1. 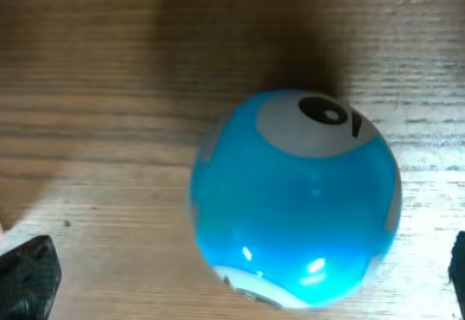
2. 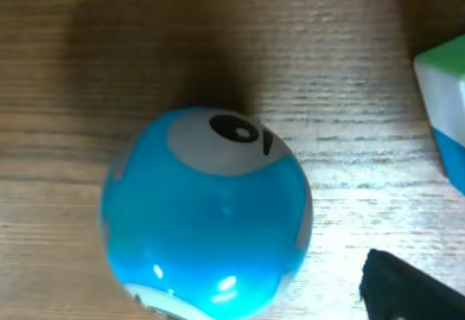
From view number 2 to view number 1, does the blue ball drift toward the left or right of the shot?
right

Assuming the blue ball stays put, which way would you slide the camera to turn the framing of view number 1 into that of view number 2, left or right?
right

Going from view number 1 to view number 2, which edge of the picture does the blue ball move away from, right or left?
right

